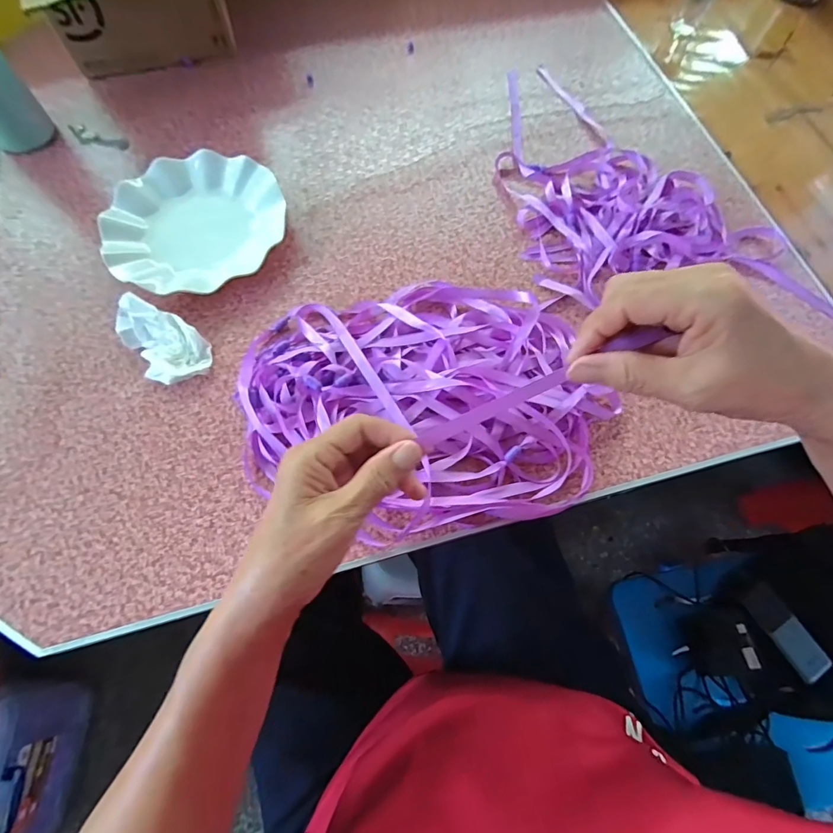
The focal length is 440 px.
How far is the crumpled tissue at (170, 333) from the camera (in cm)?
42.3
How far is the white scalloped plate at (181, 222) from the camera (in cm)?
47.5
